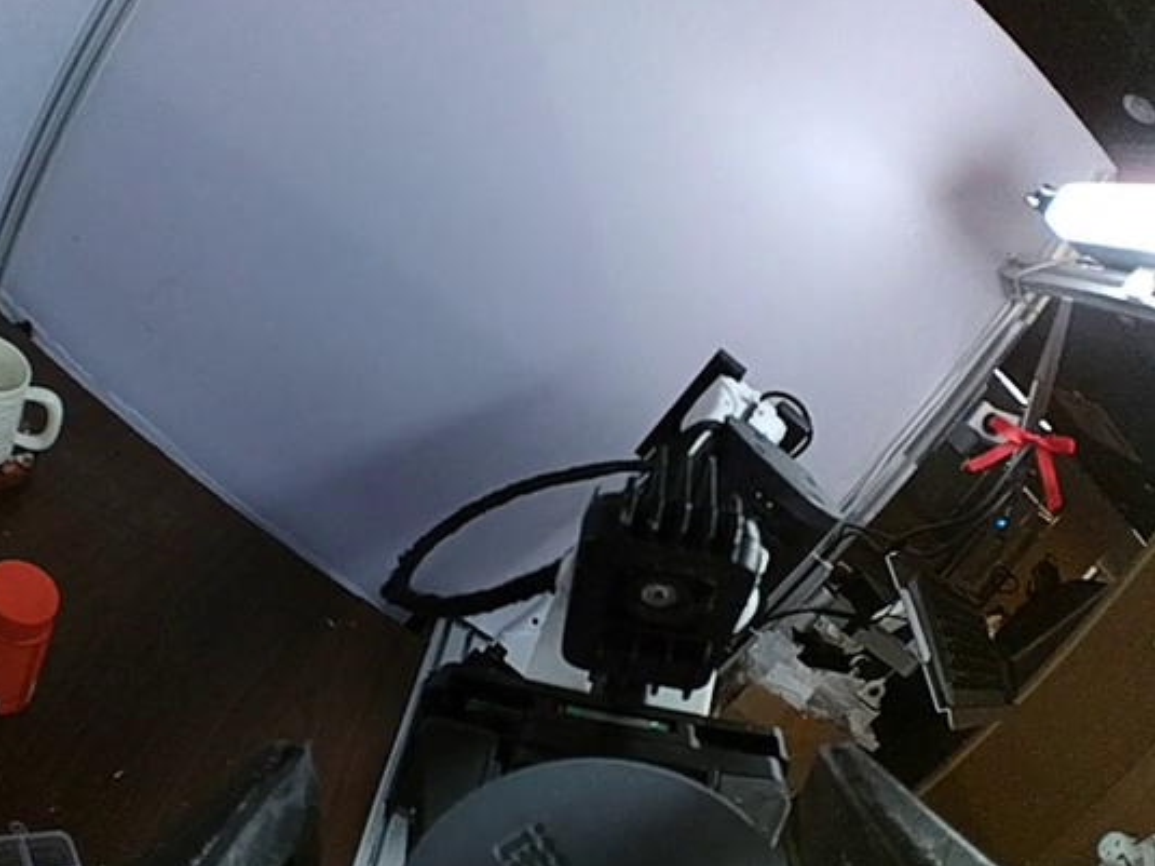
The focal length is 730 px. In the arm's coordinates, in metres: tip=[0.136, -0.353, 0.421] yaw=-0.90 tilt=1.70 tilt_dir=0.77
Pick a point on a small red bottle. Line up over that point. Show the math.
Small red bottle: pixel (16, 607)
Going straight down, the gripper lands at: (564, 789)
Offset right in the image: about -0.197 m
Offset up in the image: about 0.220 m
Image right, in the arm's axes = (cos(yaw), sin(yaw)) = (cos(-0.90), sin(-0.90)) = (0.622, -0.783)
Image up, in the arm's axes = (-sin(yaw), cos(yaw)) = (0.783, 0.622)
Move = offset right * image right + offset up * image up = -0.197 * (0.622, -0.783) + 0.220 * (0.783, 0.622) = (0.050, 0.291) m
New position = tip + move = (0.136, -0.353) + (0.050, 0.291) = (0.186, -0.062) m
Distance to move = sqrt(0.050^2 + 0.291^2) = 0.295 m
Lined up to begin with (within 0.02 m)? 0.295 >= 0.02, so no
